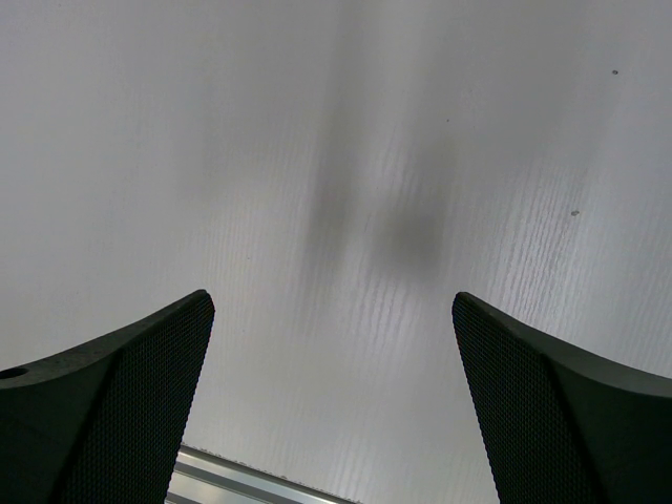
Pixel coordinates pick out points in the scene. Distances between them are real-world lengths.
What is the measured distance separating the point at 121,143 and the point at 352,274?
0.584ft

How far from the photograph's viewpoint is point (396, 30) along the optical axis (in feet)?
0.732

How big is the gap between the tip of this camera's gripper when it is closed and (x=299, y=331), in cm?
12.5

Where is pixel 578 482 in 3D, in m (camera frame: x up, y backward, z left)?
(-0.042, -0.074, -0.044)

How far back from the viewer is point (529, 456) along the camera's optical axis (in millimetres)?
91

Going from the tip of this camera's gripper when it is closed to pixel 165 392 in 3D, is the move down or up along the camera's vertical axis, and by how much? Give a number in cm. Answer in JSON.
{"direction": "down", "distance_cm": 2.0}

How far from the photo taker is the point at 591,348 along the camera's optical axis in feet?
0.749

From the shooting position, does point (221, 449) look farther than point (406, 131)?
Yes

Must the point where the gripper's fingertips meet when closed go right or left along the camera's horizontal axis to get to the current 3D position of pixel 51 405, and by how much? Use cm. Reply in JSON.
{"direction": "left", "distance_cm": 4.4}

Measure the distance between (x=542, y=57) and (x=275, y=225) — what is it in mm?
174

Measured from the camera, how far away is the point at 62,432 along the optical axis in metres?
0.069

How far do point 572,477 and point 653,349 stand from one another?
0.195 m

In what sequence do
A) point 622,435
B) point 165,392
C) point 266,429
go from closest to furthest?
point 622,435 → point 165,392 → point 266,429

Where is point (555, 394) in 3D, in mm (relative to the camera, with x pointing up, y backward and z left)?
(-28, -79, -43)

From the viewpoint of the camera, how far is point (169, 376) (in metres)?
0.112

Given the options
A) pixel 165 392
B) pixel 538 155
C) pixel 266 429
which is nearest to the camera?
pixel 165 392

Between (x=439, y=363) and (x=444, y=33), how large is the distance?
188 mm

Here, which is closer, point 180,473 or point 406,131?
point 406,131

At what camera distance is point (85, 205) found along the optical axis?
0.288 meters

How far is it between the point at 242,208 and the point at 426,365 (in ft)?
0.497

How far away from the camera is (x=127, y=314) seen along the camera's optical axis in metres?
0.297

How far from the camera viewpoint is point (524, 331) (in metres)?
0.105

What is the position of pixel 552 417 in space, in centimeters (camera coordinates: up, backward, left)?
(-3.3, -8.1, -4.3)

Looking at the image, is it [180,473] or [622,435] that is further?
[180,473]

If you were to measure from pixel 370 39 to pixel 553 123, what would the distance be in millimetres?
109

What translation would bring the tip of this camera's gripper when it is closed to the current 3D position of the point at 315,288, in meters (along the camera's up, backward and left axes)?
(-0.005, -0.111, 0.011)

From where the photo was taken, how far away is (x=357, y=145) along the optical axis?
238 millimetres
